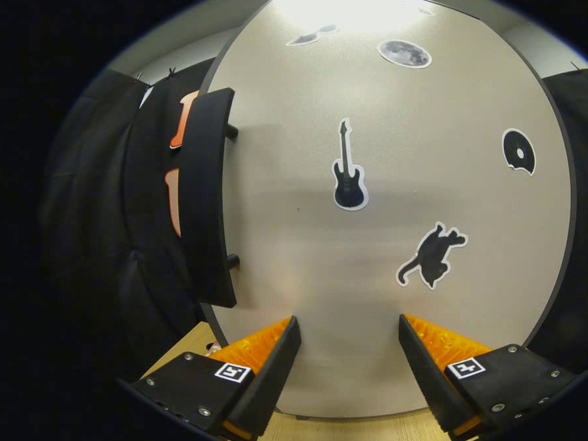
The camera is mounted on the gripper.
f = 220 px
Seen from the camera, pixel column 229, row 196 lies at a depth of 153 mm.
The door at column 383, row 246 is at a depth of 129 mm.
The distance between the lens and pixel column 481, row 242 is 109 mm.
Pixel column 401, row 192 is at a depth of 122 mm.
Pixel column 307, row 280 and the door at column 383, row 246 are 62 mm apart.
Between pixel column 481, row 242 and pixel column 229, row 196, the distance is 201 mm.
